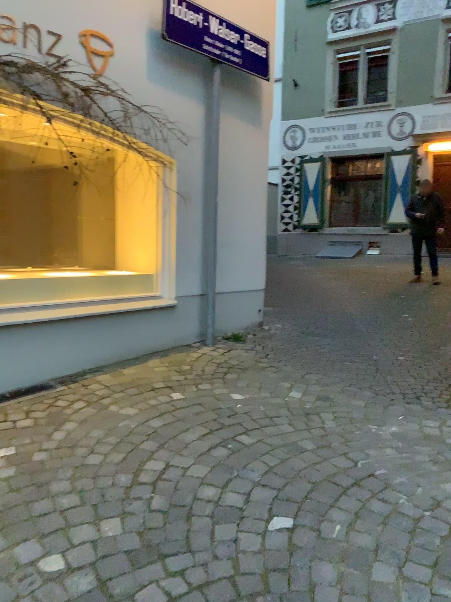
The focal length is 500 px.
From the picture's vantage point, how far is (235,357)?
3992 millimetres

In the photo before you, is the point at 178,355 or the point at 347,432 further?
the point at 178,355

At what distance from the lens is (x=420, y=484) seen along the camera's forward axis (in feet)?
7.29

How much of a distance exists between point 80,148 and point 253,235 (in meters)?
2.13

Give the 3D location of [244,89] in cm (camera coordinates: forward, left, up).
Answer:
(467, -18, 192)

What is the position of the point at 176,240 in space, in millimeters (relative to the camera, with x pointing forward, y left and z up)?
(4191, 407, 458)

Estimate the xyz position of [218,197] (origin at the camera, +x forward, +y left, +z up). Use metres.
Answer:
(4.47, 0.05, 0.87)

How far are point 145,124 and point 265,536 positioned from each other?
2875 millimetres

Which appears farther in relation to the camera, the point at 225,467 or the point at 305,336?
the point at 305,336

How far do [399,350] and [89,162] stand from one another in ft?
9.87

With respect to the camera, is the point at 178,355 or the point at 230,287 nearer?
the point at 178,355

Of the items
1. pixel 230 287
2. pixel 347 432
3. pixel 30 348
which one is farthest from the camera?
pixel 230 287

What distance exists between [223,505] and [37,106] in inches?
101

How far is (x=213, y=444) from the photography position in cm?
253

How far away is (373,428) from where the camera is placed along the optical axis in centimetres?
282

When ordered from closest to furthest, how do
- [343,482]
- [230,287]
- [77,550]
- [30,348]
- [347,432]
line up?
[77,550], [343,482], [347,432], [30,348], [230,287]

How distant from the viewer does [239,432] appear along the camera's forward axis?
8.79 feet

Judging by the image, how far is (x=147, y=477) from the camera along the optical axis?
2.20m

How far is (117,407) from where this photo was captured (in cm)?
292

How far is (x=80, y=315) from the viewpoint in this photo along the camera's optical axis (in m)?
3.50

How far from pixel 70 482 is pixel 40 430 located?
20.9 inches

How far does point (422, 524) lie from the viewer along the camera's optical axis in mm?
1935

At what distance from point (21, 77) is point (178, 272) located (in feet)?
6.14
